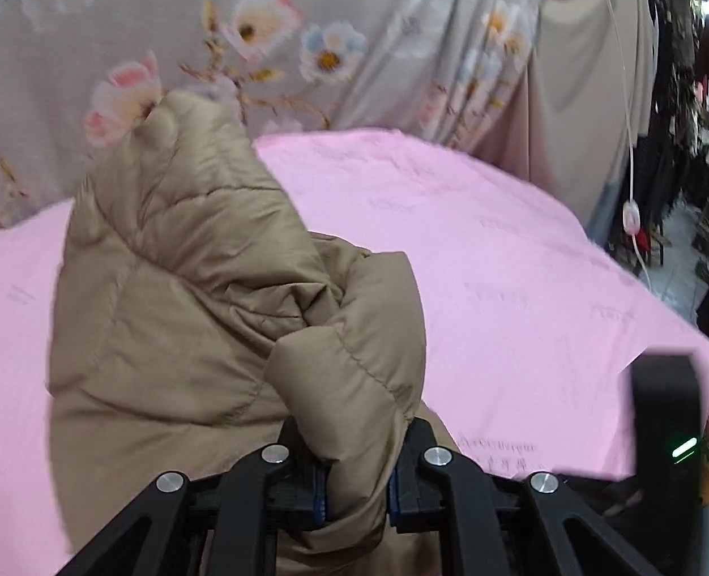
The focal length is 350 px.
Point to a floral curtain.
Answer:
[186,13]

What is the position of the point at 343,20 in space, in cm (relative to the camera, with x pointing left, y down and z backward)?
(2.6, -59.8, -60.8)

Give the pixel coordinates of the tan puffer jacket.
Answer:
(198, 325)

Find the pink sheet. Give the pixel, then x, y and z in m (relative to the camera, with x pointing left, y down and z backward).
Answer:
[528,280], at (-0.265, -0.013, -0.486)

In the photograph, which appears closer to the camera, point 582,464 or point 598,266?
point 582,464

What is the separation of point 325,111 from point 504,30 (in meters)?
0.53

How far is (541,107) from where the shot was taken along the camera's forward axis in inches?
31.04

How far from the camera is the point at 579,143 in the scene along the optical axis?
0.86 metres

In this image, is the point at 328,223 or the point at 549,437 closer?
the point at 549,437

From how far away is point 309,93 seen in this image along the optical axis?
0.72m

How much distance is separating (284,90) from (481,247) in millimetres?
548

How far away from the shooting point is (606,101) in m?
0.76

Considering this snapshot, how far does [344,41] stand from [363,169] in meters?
0.32

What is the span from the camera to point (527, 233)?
24.25 inches

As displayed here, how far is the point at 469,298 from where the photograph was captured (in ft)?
1.45

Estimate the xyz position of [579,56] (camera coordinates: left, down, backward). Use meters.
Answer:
(-0.656, -0.687, -0.695)

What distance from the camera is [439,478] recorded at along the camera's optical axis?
2.57 inches

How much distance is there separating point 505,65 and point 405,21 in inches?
11.36

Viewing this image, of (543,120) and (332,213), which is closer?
(332,213)

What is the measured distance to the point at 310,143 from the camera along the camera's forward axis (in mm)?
788
